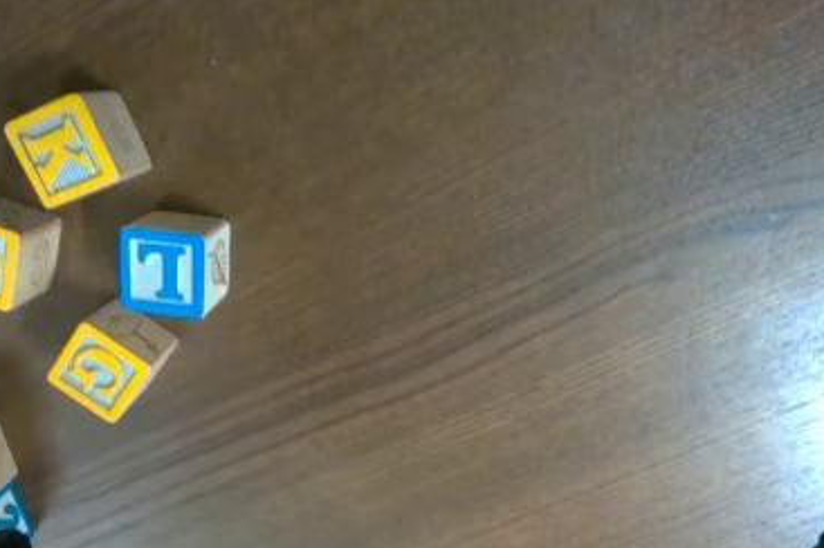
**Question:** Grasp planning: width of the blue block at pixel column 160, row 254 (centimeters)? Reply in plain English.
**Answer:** About 3.0 centimetres.

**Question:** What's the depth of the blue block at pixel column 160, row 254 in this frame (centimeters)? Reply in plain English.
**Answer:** Its depth is about 25.2 centimetres.

